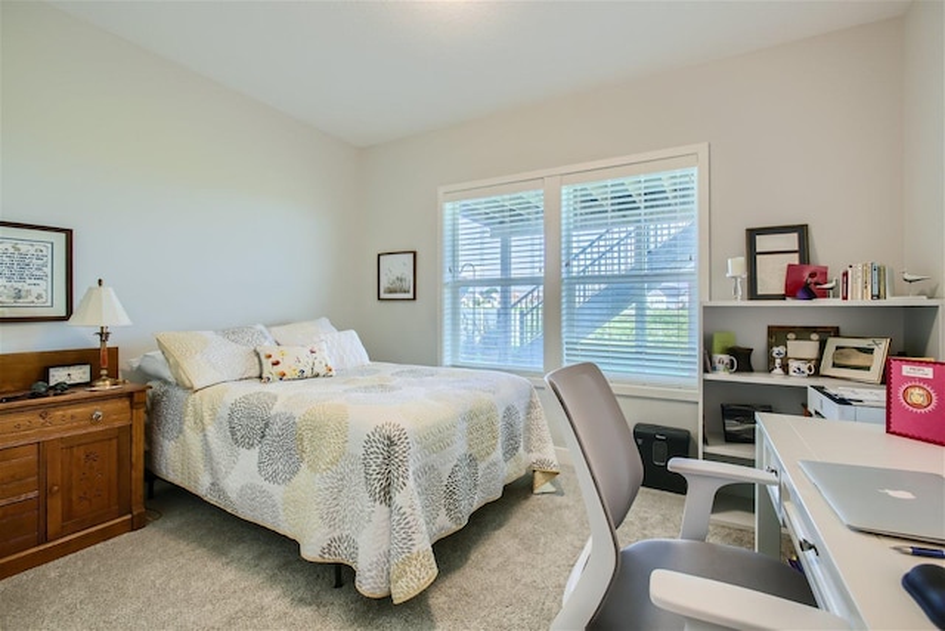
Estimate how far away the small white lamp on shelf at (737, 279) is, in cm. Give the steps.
Opposite edges: (736, 256), (736, 299)
Actual span ≈ 24.6 cm
Span in pixels = 299 − 256 = 43 px
Focal length ≈ 420 px
Distance from the camera = focal length × actual span ÷ span in pixels = 420 × 24.6 ÷ 43 = 240.3 cm
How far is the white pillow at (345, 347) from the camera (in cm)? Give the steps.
Opposite edges: (335, 331), (352, 368)
Actual span ≈ 30.7 cm
Span in pixels = √((352 − 335)² + (368 − 331)²) = 41 px
Distance from the camera = focal length × actual span ÷ span in pixels = 420 × 30.7 ÷ 41 = 314.5 cm
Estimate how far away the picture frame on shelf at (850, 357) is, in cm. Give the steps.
Opposite edges: (820, 361), (886, 360)
Actual span ≈ 34.3 cm
Span in pixels = √((886 − 820)² + (361 − 360)²) = 66 px
Distance from the camera = focal length × actual span ÷ span in pixels = 420 × 34.3 ÷ 66 = 218.3 cm
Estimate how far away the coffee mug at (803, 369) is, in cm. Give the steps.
Opposite edges: (787, 367), (815, 369)
Actual span ≈ 15.2 cm
Span in pixels = √((815 − 787)² + (369 − 367)²) = 28 px
Distance from the camera = focal length × actual span ÷ span in pixels = 420 × 15.2 ÷ 28 = 228.0 cm
